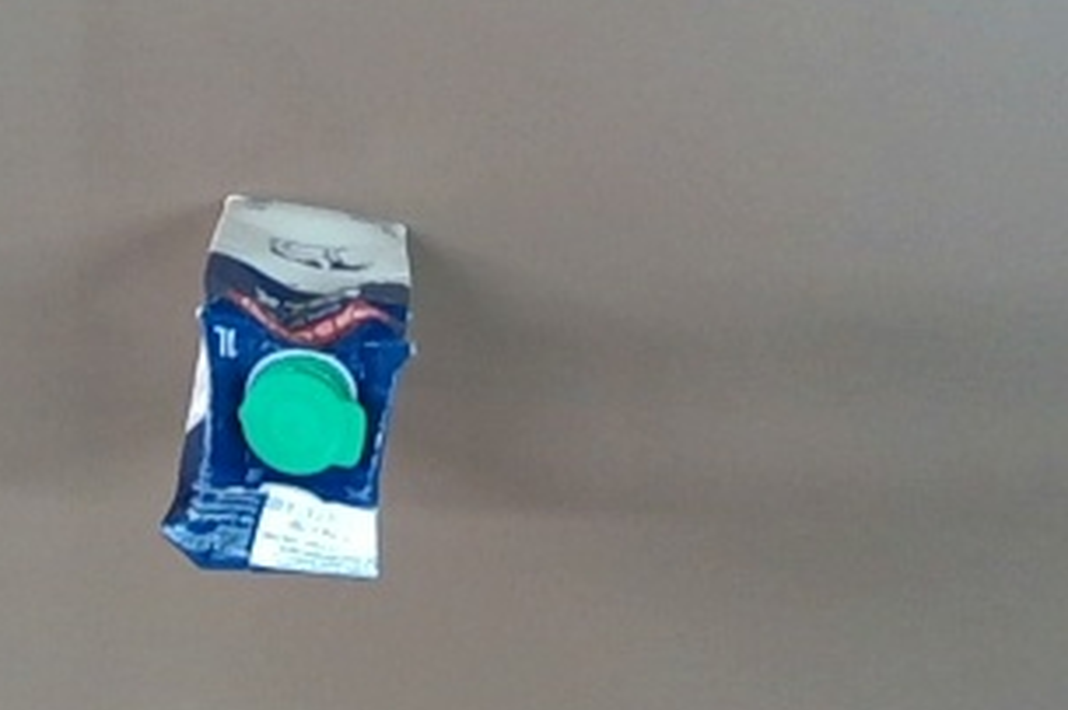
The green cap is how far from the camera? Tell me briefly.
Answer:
Maybe 375 mm.
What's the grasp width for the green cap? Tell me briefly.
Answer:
Best guess: 33 mm.
